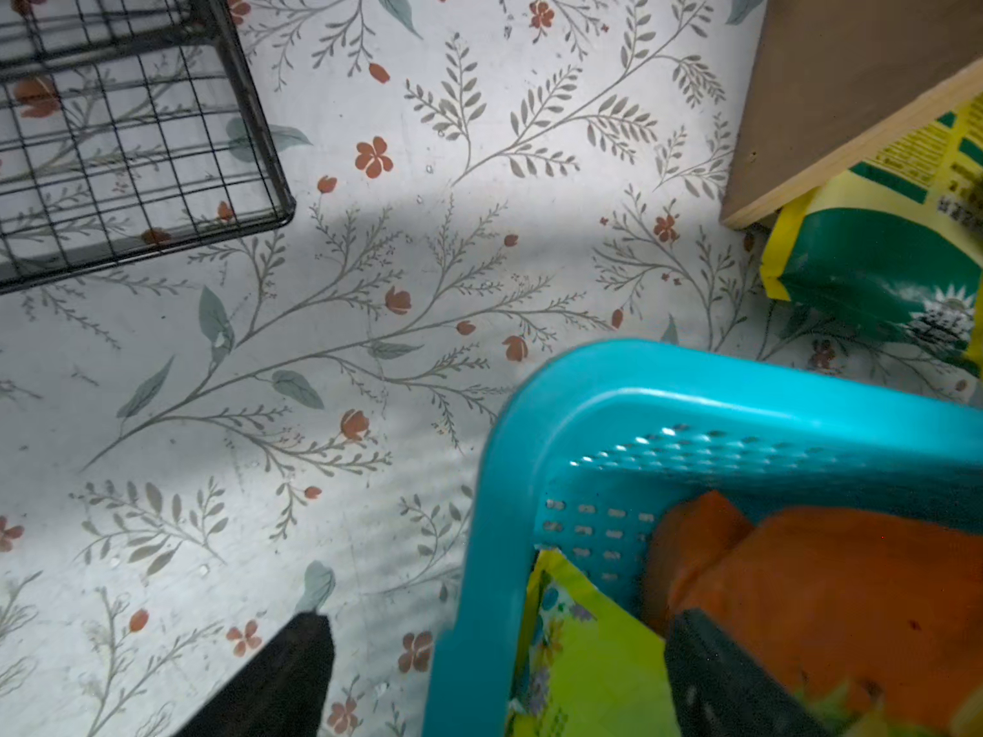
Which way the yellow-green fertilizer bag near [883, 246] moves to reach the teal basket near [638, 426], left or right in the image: left.
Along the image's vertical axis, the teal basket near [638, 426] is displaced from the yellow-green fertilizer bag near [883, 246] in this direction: down.
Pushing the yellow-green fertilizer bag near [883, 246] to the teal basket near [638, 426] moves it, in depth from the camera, closer
